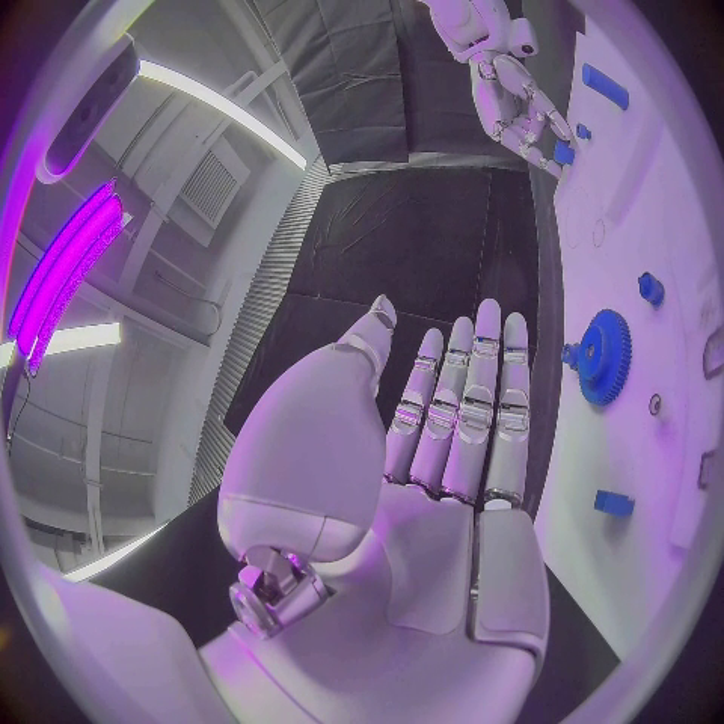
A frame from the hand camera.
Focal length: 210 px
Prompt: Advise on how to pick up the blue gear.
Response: Grip the gear gently by opposite sides of its rim, keeping it steady so that the teeth aren't knocked.

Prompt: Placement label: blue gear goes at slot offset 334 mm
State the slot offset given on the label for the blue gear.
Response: The label gives a slot offset of 334 mm.

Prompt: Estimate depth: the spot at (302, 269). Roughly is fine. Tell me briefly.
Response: Around 1104 millimetres.

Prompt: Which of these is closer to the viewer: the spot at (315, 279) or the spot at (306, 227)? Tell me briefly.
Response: The spot at (315, 279), by the look of it.

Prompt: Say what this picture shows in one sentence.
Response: Two robotic hands are beside a white work surface scattered with blue parts, in a room lit by white and purple lights.

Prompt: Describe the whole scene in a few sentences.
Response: A pale robotic hand with its fingers extended fills the foreground, seen through a round fisheye view, while another robotic hand reaches toward a small blue piece on a white surface at the right. Several blue parts, including a toothed gear, are spread over that surface. Dark panels stand behind the hands, and a ceiling with white lights and a glowing purple light appears on the left.

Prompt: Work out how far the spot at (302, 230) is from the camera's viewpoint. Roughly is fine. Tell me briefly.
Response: Depth: 1217 millimetres.

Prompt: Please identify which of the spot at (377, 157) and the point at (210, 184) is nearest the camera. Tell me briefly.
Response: The spot at (377, 157).

